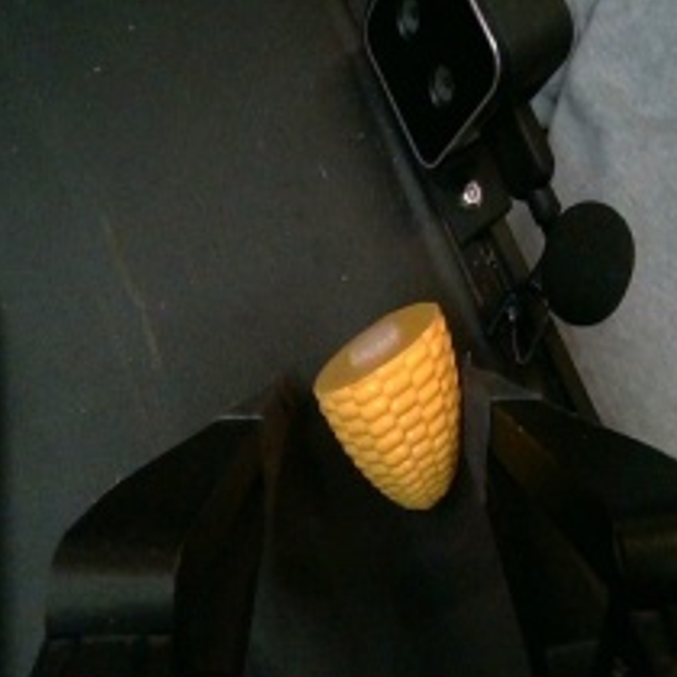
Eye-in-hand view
- From where the camera stands, is the corn located at (x=398, y=411) or the spot at pixel (x=378, y=275) closer?
= corn located at (x=398, y=411)
- camera-to-spot at pixel (x=614, y=101) minus camera-to-spot at pixel (x=304, y=349)? Measure in cm. Number only.
= 17.5
- Okay, how far behind the spot at pixel (x=78, y=675) does the spot at pixel (x=488, y=204) sit? Measure in cm. Number only.
= 10.0
- Work out how far the spot at pixel (x=98, y=11) is from the camera's viewpoint. Measure in cm. Number only.
= 16.1
- If I'm looking through this camera, how far away is the spot at pixel (x=156, y=275)? Measure in cm. Number only.
= 15.6
- How distant is the spot at pixel (x=488, y=204) from the spot at pixel (x=98, y=11)? Measure in cm. Number only.
= 13.9
